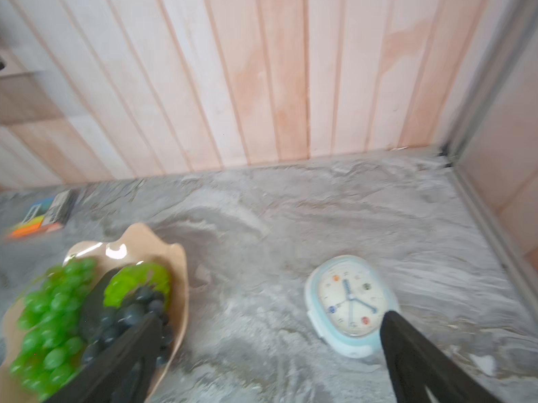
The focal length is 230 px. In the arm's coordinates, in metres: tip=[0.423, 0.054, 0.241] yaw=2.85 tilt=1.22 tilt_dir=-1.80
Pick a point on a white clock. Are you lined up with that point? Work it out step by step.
White clock: pixel (349, 298)
Where the gripper would land, going straight down: (307, 388)
Offset right in the image ≈ 0.061 m
Offset up in the image ≈ 0.078 m
Image right, in the arm's axes = (cos(yaw), sin(yaw)) = (cos(2.85), sin(2.85)) = (-0.958, 0.287)
Image up, in the arm's axes = (-sin(yaw), cos(yaw)) = (-0.287, -0.958)
Move = offset right · image right + offset up · image up = 0.061 · (-0.958, 0.287) + 0.078 · (-0.287, -0.958) = (-0.081, -0.057) m
New position = tip + move = (0.423, 0.054) + (-0.081, -0.057) = (0.342, -0.003) m
Distance to move = √((-0.081)² + (-0.057)²) = 0.099 m
Lined up (within 0.02 m)? 0.099 ≥ 0.02, so no
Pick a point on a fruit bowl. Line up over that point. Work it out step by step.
Fruit bowl: pixel (138, 246)
Where the gripper would land, going straight down: (307, 388)
Offset right in the image ≈ -0.249 m
Offset up in the image ≈ 0.166 m
Image right, in the arm's axes = (cos(yaw), sin(yaw)) = (cos(2.85), sin(2.85)) = (-0.958, 0.287)
Image up, in the arm's axes = (-sin(yaw), cos(yaw)) = (-0.287, -0.958)
Move = offset right · image right + offset up · image up = -0.249 · (-0.958, 0.287) + 0.166 · (-0.287, -0.958) = (0.191, -0.230) m
New position = tip + move = (0.423, 0.054) + (0.191, -0.230) = (0.614, -0.176) m
Distance to move = √(0.191² + (-0.230)²) = 0.299 m
Already lined up (within 0.02 m)? 0.299 ≥ 0.02, so no
